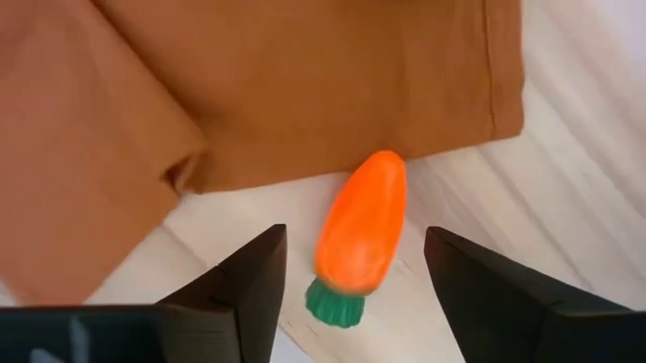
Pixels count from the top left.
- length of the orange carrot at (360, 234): 3.6 in
